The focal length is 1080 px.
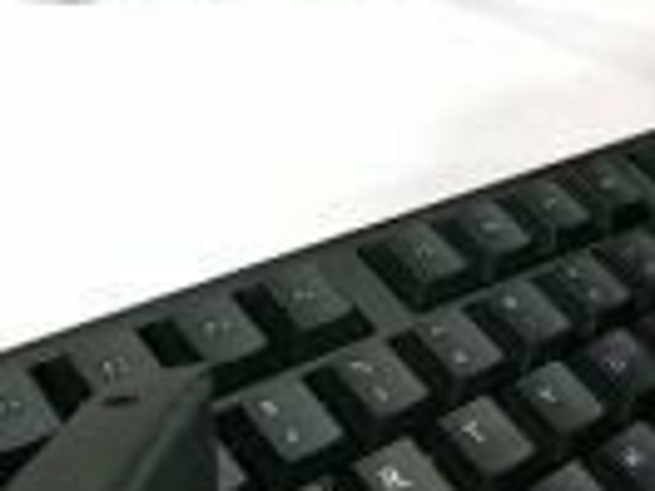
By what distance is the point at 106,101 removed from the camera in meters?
0.271

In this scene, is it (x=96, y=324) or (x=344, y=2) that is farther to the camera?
(x=344, y=2)

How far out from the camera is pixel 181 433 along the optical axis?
9.3cm

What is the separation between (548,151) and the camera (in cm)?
29.3

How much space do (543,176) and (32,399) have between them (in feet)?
0.424

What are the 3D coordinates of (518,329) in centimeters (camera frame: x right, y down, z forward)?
(3.7, 1.6, 20.3)

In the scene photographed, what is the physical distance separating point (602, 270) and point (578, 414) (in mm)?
42

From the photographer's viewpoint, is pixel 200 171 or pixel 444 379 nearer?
pixel 444 379

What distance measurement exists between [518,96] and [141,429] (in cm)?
24.0

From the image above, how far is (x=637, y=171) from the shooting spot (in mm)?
255

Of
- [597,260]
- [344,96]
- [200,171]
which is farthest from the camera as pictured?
[344,96]

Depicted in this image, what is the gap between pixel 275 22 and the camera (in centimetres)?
31.3

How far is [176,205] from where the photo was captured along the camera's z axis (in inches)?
9.70

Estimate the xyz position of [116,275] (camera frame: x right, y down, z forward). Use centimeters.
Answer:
(-4.2, 0.7, 22.7)

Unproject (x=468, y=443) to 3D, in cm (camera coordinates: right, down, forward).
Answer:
(2.4, 3.4, 18.0)

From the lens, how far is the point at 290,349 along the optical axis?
193mm

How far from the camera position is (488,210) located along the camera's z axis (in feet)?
0.751

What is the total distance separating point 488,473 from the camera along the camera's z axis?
0.176 meters

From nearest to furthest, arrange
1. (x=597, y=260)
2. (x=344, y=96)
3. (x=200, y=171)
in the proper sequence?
1. (x=597, y=260)
2. (x=200, y=171)
3. (x=344, y=96)

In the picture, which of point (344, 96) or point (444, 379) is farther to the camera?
point (344, 96)

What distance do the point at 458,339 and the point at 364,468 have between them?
3.7cm

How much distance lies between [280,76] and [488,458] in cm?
14.5

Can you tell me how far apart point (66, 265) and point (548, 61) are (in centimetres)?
16.9
